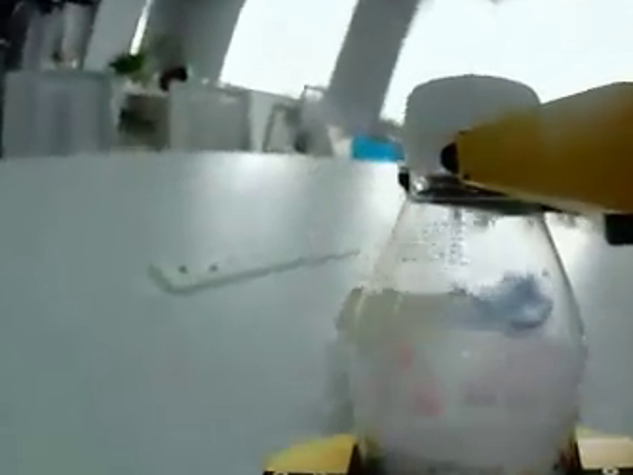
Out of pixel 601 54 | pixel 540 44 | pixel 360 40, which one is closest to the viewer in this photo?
pixel 601 54

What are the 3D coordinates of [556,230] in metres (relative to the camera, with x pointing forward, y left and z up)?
(1.102, -0.740, 0.028)

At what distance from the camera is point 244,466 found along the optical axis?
0.204 metres

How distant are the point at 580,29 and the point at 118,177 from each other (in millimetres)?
2578

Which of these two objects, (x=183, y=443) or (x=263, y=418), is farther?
(x=263, y=418)

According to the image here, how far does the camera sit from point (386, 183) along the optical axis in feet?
3.649

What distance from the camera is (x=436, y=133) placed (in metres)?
0.081

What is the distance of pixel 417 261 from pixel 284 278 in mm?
370

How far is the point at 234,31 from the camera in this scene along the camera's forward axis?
4.105m

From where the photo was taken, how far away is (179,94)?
4.573 feet

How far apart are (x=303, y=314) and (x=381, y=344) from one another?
301 mm

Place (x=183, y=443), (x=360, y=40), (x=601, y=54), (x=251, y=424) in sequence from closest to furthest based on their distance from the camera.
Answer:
1. (x=183, y=443)
2. (x=251, y=424)
3. (x=601, y=54)
4. (x=360, y=40)

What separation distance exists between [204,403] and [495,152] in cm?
24.4

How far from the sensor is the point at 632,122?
0.052 metres

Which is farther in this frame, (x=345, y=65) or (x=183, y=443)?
(x=345, y=65)

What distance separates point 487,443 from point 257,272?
0.387 meters

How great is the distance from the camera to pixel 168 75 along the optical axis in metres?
3.037

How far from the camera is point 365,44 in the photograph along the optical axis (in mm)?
2984

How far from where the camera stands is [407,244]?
0.271 feet

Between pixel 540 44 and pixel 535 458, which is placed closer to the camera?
pixel 535 458

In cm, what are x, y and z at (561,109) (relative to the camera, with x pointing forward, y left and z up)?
(5.7, -4.0, 2.3)

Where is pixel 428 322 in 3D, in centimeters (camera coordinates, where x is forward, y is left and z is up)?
(7.3, -2.1, -1.6)

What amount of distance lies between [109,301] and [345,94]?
3085 mm
